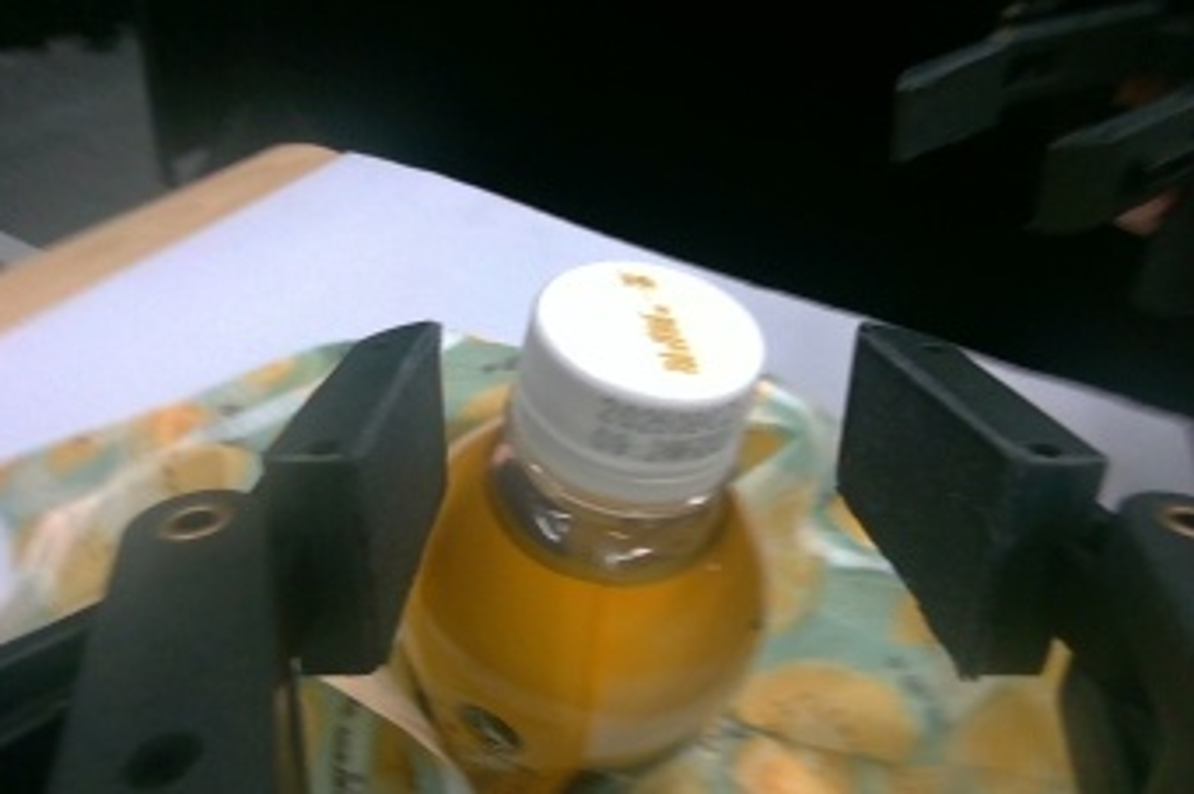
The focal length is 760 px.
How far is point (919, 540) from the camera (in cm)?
9.1
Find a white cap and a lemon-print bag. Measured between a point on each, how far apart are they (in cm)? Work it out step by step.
White cap: at (642, 348), depth ≈ 9.2 cm
Lemon-print bag: at (856, 736), depth ≈ 19.9 cm
Offset across the image ≈ 11.3 cm
Depth offset = 19.9 − 9.2 = 10.7 cm
Total distance = √(offset across the image² + depth offset²) = √(11.3² + 10.7²) = 15.6 cm
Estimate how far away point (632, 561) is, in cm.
10.2
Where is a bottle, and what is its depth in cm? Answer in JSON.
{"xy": [582, 631], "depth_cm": 10.2}
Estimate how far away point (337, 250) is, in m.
0.400
